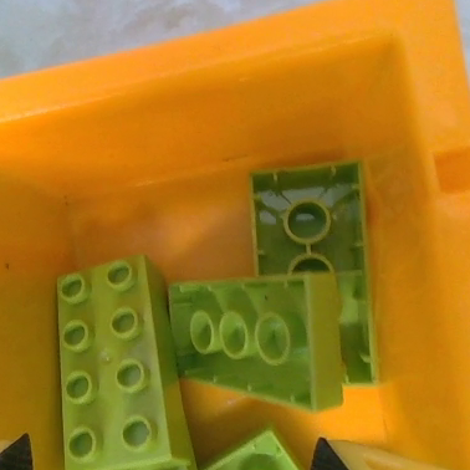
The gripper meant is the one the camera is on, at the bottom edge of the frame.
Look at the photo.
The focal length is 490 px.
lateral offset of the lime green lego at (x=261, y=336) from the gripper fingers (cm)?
2.5 to the right
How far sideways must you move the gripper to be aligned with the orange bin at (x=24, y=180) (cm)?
4.2 to the left
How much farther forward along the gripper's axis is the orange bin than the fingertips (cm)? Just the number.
7.3
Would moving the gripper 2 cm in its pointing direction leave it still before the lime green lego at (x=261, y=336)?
Yes.
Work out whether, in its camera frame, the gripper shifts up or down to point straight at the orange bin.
up
